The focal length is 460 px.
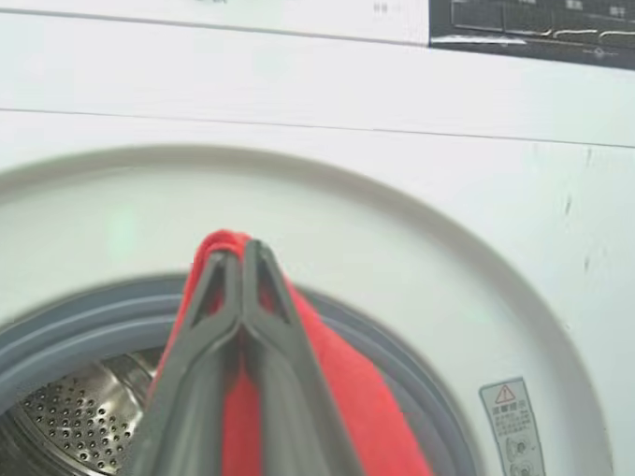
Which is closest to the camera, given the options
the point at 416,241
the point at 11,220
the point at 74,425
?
the point at 11,220

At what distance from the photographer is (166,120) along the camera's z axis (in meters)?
0.184

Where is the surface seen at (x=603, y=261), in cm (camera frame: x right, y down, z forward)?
(14.3, 1.2, 25.2)

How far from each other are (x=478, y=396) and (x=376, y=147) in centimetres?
15.3

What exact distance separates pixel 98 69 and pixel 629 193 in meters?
0.260

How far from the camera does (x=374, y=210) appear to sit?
0.227 meters

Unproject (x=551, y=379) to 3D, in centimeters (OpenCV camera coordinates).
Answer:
(12.7, 7.8, 27.3)

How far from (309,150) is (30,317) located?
149mm

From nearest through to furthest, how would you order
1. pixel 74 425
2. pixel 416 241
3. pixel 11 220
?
pixel 11 220
pixel 416 241
pixel 74 425

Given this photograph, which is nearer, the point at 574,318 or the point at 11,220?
the point at 11,220

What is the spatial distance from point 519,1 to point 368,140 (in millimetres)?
99

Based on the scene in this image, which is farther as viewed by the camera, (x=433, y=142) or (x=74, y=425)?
(x=74, y=425)

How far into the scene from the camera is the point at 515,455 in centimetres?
28.2

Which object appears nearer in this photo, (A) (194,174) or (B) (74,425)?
(A) (194,174)

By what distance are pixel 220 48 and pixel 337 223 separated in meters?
0.096

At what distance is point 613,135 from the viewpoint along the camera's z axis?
24.5 centimetres

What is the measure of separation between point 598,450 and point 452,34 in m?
0.240

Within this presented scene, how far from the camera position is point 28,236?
188mm

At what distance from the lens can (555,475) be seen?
292 mm

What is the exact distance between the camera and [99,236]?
0.646 ft

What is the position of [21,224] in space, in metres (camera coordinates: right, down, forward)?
(-0.130, -0.006, 0.186)

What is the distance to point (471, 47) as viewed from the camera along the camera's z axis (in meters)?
0.218

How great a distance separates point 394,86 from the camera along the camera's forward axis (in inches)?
8.24
